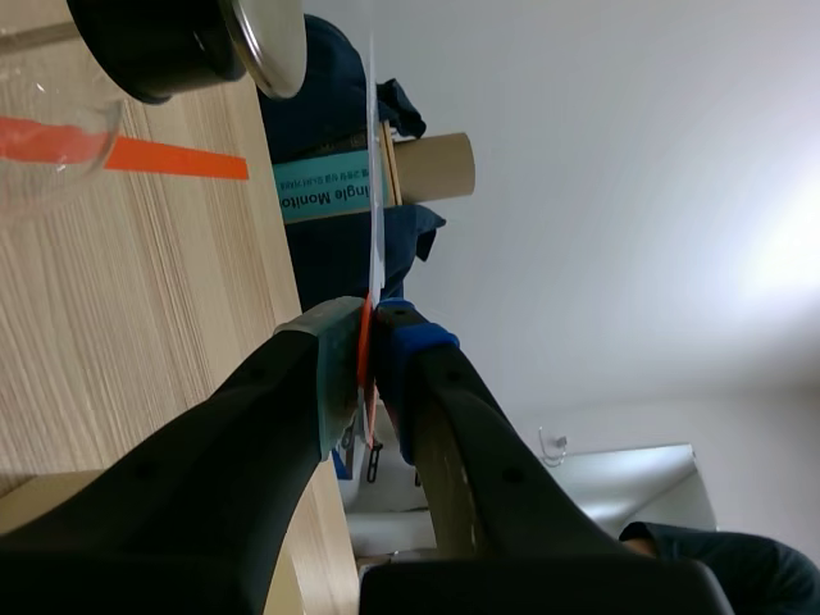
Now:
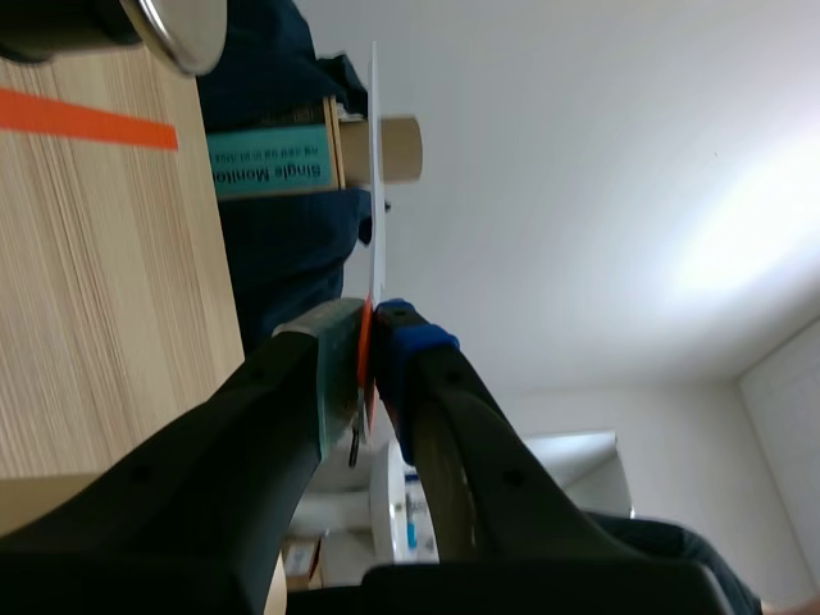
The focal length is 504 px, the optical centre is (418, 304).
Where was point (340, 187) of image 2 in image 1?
[397, 205]
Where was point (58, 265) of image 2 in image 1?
[154, 286]
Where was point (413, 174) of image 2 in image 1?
[466, 189]
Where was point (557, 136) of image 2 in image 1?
[610, 141]
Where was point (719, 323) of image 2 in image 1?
[801, 324]
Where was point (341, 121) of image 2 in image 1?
[395, 142]
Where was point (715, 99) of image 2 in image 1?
[778, 87]
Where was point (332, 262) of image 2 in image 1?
[392, 277]
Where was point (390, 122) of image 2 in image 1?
[439, 141]
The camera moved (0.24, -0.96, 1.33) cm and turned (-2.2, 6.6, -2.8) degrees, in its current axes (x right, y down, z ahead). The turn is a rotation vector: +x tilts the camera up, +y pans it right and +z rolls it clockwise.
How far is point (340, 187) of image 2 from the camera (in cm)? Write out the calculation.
In image 1: (397, 205)
Lens distortion: small
Without the rotation = (397, 205) rotated by (2.2, -6.6, 2.8) degrees = (343, 181)
Shift in y = 181 - 187 = -6 px, too small to triangulate
Depth by eye ≈ 56.2 cm
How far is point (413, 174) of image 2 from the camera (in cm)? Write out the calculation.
In image 1: (466, 189)
Lens distortion: small
Without the rotation = (466, 189) rotated by (2.2, -6.6, 2.8) degrees = (414, 170)
Shift in y = 170 - 174 = -4 px, too small to triangulate
Depth by eye ≈ 61.1 cm
